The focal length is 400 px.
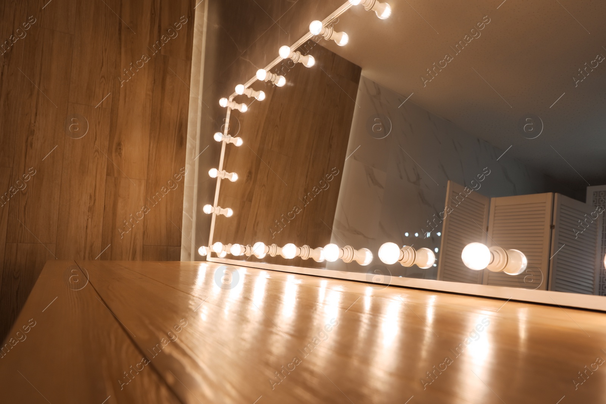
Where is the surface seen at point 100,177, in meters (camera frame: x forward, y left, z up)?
(2.17, 1.11, 0.13)

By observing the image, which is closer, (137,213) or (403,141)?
(403,141)

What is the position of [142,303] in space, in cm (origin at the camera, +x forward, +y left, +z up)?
(43, 18, -11)

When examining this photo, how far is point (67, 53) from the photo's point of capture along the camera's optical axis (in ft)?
6.89

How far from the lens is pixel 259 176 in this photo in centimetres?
184

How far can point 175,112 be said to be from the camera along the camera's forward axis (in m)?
2.41

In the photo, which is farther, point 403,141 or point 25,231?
point 25,231

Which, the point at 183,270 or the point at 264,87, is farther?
the point at 264,87

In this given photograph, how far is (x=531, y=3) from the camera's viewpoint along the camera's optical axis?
686 millimetres

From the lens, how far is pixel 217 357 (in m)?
0.22

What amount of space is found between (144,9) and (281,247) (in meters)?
1.75

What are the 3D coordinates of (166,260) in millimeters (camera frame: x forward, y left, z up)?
(2326, 801, -344)

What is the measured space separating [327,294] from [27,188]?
2.01 meters

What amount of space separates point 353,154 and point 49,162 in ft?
5.62

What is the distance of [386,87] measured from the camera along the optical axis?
102 cm

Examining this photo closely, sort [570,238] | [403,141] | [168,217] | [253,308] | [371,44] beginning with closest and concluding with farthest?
[253,308]
[570,238]
[403,141]
[371,44]
[168,217]

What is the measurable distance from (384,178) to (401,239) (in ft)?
0.56

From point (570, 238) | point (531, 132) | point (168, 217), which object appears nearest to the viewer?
point (570, 238)

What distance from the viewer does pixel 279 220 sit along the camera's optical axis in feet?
5.14

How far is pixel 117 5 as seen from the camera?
224cm

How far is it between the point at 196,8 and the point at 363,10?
173 centimetres

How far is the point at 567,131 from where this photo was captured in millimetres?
574

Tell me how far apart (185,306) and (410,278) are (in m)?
0.55
